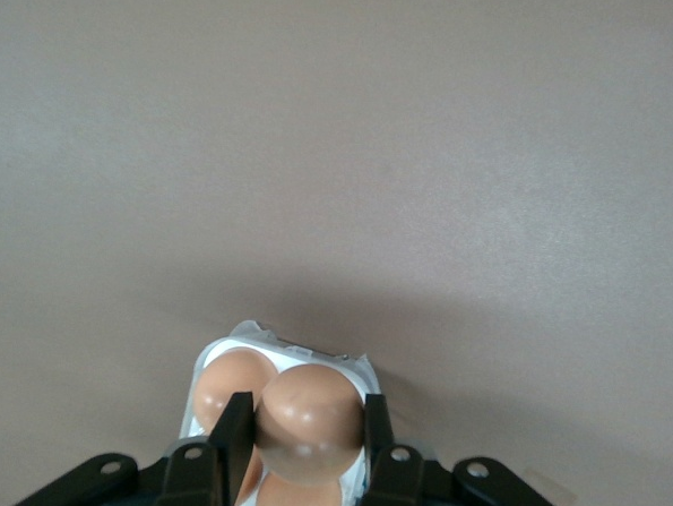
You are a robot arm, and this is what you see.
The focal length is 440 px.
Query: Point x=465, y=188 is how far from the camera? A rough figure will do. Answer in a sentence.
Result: It's about 25 centimeters away.
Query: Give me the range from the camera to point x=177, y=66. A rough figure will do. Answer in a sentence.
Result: Its depth is about 29 centimeters.
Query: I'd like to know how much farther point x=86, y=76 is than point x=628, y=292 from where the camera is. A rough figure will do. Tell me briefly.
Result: Looks like 7 centimeters.
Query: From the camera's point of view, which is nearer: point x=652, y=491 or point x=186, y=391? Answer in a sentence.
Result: The closer one is point x=652, y=491.
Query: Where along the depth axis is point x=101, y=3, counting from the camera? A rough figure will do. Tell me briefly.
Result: About 30 centimeters from the camera.
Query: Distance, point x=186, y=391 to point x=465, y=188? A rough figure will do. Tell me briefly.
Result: About 21 centimeters, straight-line.
